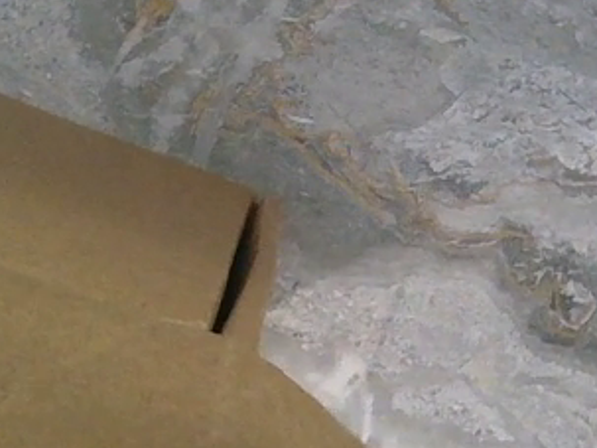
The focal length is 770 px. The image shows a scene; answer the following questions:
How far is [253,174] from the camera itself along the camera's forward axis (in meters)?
0.272

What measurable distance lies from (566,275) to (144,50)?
6.73 inches

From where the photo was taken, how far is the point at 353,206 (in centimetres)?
27.5

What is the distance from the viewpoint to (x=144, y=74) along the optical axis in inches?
10.56

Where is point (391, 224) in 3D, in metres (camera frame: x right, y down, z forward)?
(0.033, 0.000, 0.276)

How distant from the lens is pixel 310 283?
275mm

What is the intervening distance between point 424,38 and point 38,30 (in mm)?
134

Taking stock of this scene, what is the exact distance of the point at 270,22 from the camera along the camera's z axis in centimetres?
27.0

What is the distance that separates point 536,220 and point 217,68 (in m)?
0.127

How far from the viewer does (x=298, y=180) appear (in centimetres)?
27.3

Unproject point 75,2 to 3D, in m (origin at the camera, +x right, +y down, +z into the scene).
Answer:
(-0.076, -0.076, 0.266)

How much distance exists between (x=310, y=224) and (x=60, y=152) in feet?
0.290

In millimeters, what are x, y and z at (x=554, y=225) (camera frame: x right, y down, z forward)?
(93, 1, 280)

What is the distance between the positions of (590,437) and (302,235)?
0.132 m

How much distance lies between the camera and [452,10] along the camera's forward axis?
0.274m

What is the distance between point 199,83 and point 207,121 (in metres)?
0.013

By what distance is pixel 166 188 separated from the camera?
24.6cm

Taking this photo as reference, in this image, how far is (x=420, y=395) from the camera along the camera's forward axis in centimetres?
27.9
